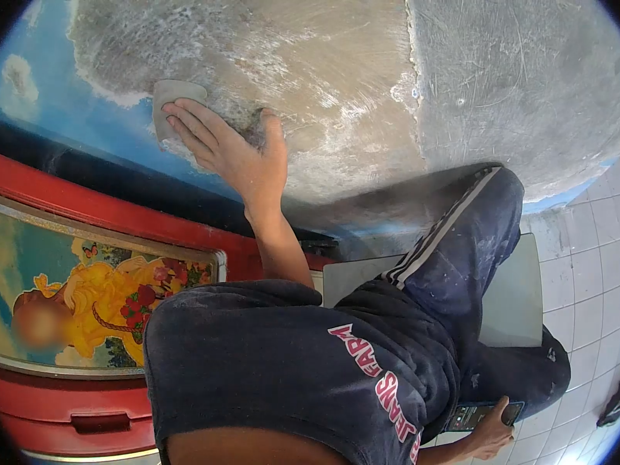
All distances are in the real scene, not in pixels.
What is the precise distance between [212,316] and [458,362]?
0.403 meters

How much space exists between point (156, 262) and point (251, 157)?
24.2 cm

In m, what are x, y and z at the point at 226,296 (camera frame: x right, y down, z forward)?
(-0.080, 0.061, 0.214)

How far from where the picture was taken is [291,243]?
0.335 metres

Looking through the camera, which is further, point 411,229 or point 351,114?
point 411,229

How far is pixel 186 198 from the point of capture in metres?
0.488

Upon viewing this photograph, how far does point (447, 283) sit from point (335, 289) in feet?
1.123

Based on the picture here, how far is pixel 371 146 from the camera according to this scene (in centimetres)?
34.1

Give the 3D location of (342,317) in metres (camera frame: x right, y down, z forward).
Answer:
(0.041, 0.108, 0.290)

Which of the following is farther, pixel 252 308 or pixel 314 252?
pixel 314 252

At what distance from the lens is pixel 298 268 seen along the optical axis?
0.350 metres

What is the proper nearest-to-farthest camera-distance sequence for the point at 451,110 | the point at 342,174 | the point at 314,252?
the point at 451,110
the point at 342,174
the point at 314,252

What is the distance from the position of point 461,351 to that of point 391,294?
7.14 inches

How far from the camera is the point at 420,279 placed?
0.377 metres

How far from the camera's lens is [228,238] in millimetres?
454

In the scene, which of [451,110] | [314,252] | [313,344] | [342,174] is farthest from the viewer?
[314,252]

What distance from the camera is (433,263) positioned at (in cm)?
36.9

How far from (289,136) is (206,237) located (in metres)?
0.240

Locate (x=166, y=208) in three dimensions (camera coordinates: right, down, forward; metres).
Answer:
(-0.337, -0.057, 0.484)

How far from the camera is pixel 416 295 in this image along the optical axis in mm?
377

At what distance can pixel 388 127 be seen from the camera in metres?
0.294

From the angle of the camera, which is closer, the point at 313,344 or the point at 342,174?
the point at 313,344

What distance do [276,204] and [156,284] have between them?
0.244 metres
